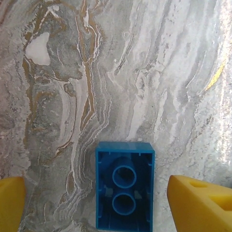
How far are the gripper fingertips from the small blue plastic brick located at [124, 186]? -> 0.8 inches
